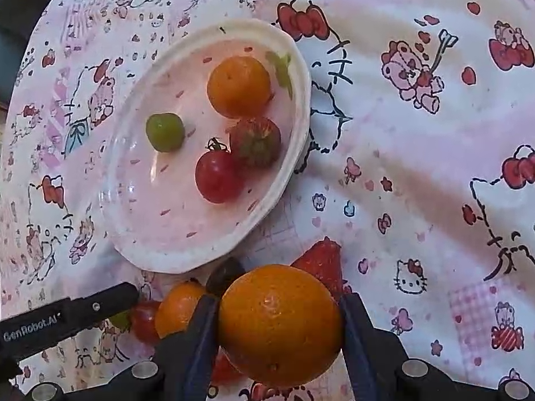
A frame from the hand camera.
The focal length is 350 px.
> Let me know the depth of the orange fruit located at (280, 319). Give it in cm.
9.8 centimetres
> Let me know the depth of the strawberry located at (254, 137). Give it in cm.
20.0 centimetres
> Let me know the depth of the cherry tomato located at (219, 181). Give it in cm.
21.4 centimetres
> how wide would u say the strawberry located at (254, 137) is
Give it in cm.
3.1 centimetres
> In the real world, how wide is the cherry tomato located at (219, 181)? Give it in cm.
2.9 centimetres
> Between the cherry tomato located at (219, 181) and the strawberry located at (254, 137), what's the distance? Give it in cm.
3.6 centimetres
